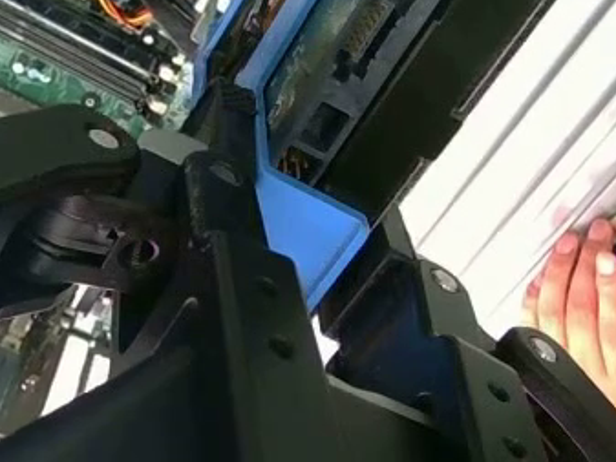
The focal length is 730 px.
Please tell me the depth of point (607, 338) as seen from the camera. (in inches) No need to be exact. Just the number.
19
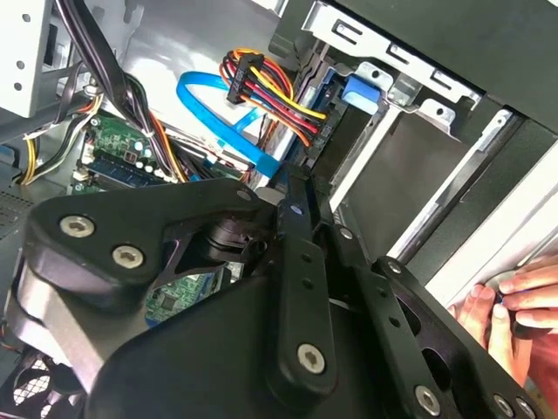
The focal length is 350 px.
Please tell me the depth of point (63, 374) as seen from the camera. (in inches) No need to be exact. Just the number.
13
